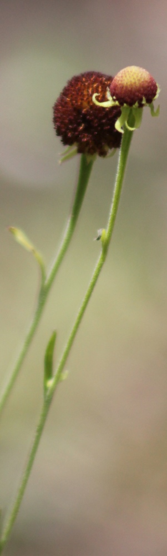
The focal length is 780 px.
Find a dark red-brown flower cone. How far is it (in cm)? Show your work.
Pixel: (86, 115)
Edge pixels: (79, 75), (93, 154)
Span in the image = sqrt((93 - 79)**2 + (154 - 75)**2) = 80 px
Real span ~ 1.2 cm
Distance = focal length * real span / span in the image = 780 * 1.2 / 80 = 11.7 cm
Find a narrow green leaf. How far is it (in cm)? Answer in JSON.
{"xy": [49, 361], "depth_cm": 11.5}
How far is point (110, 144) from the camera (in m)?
0.116
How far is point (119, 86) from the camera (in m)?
0.104
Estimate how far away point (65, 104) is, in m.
0.119
